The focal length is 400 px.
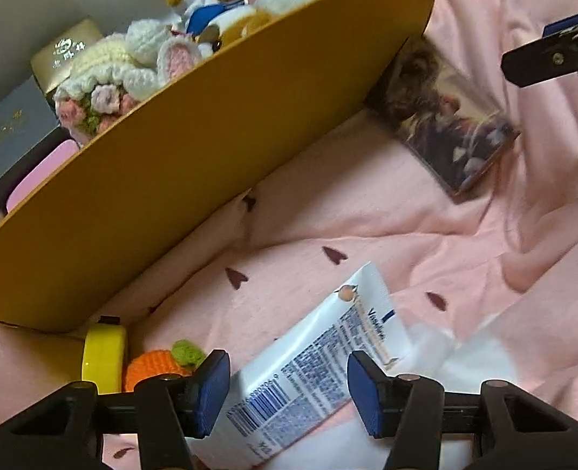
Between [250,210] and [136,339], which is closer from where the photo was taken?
[136,339]

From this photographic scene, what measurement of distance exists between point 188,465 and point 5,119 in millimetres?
290

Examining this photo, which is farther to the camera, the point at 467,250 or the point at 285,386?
the point at 467,250

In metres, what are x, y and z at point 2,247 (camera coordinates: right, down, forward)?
(-0.112, 0.003, 0.128)

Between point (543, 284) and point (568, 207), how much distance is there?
5.9cm

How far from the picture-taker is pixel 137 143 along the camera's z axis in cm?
14.6

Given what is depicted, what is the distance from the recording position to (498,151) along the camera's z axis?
206mm

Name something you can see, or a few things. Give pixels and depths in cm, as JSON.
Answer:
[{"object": "white lotion tube", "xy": [317, 369], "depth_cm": 15.9}, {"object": "grey box", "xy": [12, 134], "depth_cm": 23.0}]

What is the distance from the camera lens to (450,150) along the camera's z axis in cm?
22.4

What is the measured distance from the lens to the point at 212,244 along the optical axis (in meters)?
0.234

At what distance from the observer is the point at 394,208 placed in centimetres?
23.5

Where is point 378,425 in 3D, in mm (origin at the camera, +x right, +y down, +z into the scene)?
(24, 50, 96)

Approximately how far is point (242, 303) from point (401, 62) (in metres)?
0.175

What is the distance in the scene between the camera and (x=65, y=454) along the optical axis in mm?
57

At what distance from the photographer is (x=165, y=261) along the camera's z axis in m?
0.228

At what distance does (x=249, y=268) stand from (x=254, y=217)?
0.117 feet

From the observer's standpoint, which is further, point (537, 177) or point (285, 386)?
point (537, 177)

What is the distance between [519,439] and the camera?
0.061m
